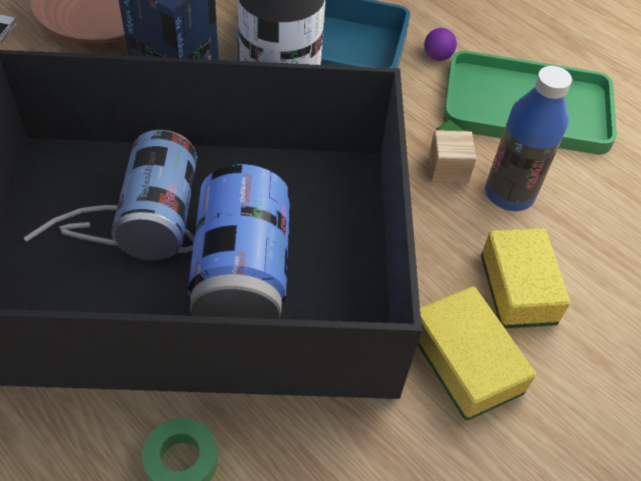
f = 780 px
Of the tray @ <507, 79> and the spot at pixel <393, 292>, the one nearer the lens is the spot at pixel <393, 292>.
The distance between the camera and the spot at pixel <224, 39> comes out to 38.1 inches.
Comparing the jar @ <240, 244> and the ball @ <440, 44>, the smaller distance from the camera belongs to the jar.
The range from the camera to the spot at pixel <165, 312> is 28.5 inches.
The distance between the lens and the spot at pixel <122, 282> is 29.2 inches.
